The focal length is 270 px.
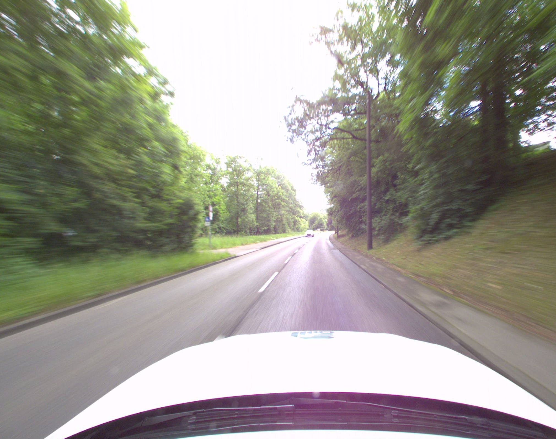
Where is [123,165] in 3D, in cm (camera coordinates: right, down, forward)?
(-517, -180, 989)

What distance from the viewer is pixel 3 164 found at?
8.04 meters

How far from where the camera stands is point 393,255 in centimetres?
1153

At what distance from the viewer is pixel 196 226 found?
1510cm

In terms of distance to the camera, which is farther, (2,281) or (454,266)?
(454,266)

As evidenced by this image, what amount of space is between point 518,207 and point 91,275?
11.9 meters

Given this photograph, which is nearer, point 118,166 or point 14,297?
point 14,297

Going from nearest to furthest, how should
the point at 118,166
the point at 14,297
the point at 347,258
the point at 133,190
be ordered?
the point at 14,297 < the point at 118,166 < the point at 133,190 < the point at 347,258

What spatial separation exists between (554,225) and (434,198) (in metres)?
5.12

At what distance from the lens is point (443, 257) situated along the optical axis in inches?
314

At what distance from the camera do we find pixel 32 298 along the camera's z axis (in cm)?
558

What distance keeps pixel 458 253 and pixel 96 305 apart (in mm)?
9402

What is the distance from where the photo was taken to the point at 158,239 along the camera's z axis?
41.4ft

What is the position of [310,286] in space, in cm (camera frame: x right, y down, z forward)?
(92, 183, 722)

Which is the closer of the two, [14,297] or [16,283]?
[14,297]

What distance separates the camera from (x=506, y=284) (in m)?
4.64

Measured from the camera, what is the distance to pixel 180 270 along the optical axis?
1017 cm

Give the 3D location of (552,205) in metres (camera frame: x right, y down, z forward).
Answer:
(7.01, -0.36, 6.05)

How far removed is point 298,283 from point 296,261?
18.2 ft

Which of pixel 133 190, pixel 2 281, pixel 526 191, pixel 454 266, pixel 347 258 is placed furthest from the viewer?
pixel 347 258

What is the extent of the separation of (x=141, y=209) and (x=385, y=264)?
10571mm

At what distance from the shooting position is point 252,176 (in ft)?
136

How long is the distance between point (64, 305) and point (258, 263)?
324 inches
